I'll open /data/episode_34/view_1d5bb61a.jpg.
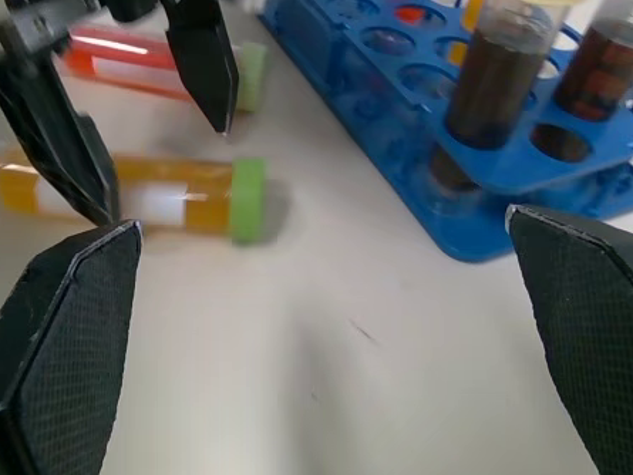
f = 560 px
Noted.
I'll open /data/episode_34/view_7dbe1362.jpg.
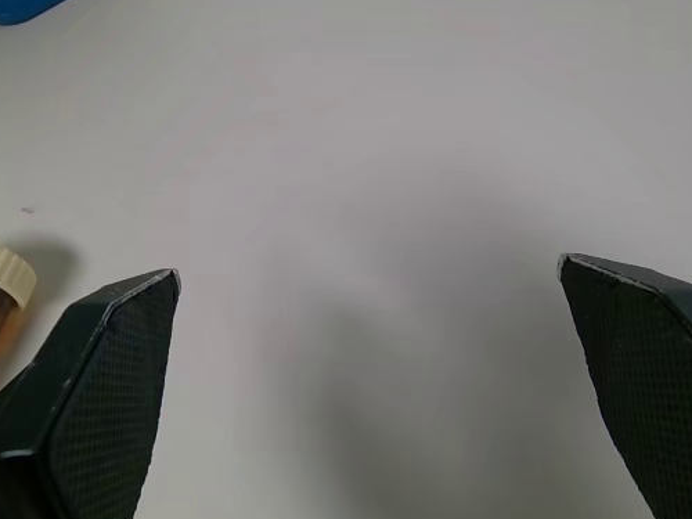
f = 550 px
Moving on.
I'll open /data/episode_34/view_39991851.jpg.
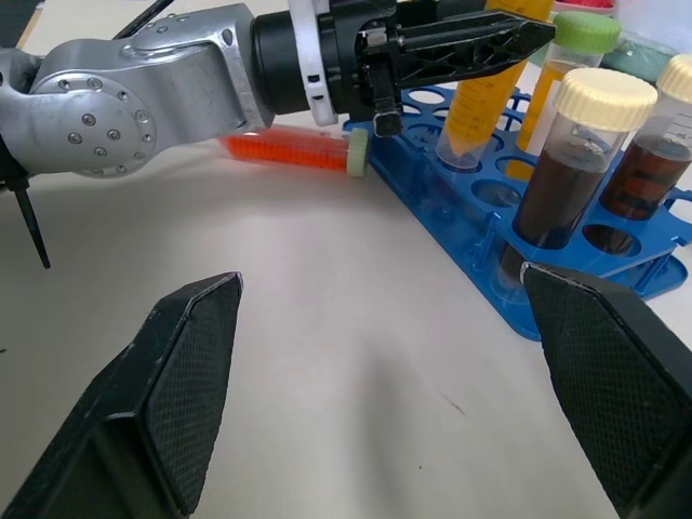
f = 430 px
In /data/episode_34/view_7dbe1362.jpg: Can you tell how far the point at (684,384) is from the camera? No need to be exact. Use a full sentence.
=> Seen from the camera, the point at (684,384) lies at a depth of 3 inches.
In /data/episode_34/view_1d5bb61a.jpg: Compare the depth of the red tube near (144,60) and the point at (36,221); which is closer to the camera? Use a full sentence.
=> Weighing the red tube near (144,60) against the point at (36,221) for camera distance, the nearer is the point at (36,221).
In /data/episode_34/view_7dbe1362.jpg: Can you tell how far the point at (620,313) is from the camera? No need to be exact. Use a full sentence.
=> The point at (620,313) sits 3 inches from the camera.
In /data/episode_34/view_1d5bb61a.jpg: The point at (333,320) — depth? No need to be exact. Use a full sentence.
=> Along the camera's viewing axis, the point at (333,320) is 8 inches out.
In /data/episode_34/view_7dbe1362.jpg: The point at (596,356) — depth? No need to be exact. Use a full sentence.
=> The distance between the lens and the point at (596,356) is 4 inches.
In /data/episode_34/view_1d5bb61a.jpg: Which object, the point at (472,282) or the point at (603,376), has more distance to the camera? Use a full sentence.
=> Between the point at (472,282) and the point at (603,376), the object deeper in the scene is the point at (472,282).
